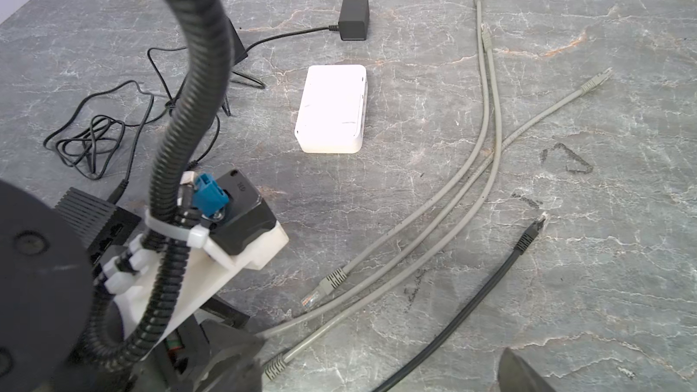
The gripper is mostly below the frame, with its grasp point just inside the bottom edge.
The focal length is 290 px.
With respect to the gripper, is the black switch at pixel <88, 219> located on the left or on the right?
left
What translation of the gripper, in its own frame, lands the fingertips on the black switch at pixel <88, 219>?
left 27.2 cm, then down 4.8 cm, then forward 18.3 cm
